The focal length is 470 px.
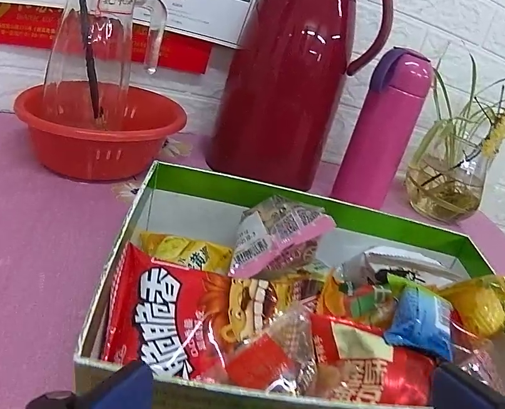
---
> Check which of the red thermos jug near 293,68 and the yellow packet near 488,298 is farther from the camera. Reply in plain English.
Comparing how far the red thermos jug near 293,68 and the yellow packet near 488,298 are from the camera, the farther is the red thermos jug.
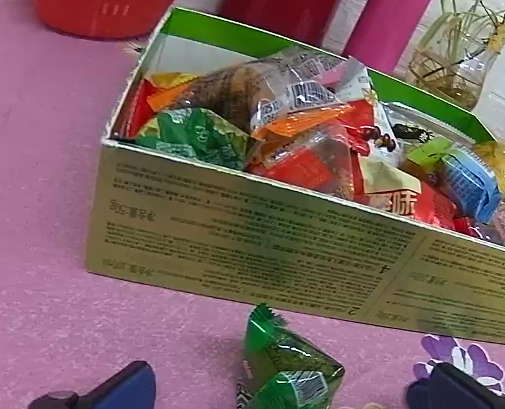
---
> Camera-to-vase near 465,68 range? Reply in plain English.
The depth of the vase near 465,68 is 55.5 cm.
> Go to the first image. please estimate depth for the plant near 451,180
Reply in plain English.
Looking through the camera, the plant near 451,180 is about 57.8 cm away.
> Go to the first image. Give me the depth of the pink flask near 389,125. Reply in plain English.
Measured from the camera, the pink flask near 389,125 is 48.5 cm away.
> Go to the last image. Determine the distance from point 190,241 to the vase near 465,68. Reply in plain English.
The 3D distance between point 190,241 and the vase near 465,68 comes to 51.4 cm.
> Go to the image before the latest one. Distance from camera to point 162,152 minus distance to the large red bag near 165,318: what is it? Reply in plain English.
Compared with the large red bag near 165,318, point 162,152 is farther from the lens by 31.3 cm.
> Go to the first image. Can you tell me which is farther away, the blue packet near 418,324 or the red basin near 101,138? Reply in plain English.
Comparing the blue packet near 418,324 with the red basin near 101,138, the object at greater depth is the red basin.
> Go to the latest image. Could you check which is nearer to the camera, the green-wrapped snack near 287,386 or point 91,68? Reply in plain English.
Between the green-wrapped snack near 287,386 and point 91,68, the lens is nearest to the green-wrapped snack near 287,386.
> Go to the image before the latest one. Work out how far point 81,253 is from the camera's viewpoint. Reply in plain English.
The distance from the camera to point 81,253 is 34.5 cm.
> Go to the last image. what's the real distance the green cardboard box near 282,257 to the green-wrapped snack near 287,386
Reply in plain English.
Going straight from the green cardboard box near 282,257 to the green-wrapped snack near 287,386 covers 6.3 cm.
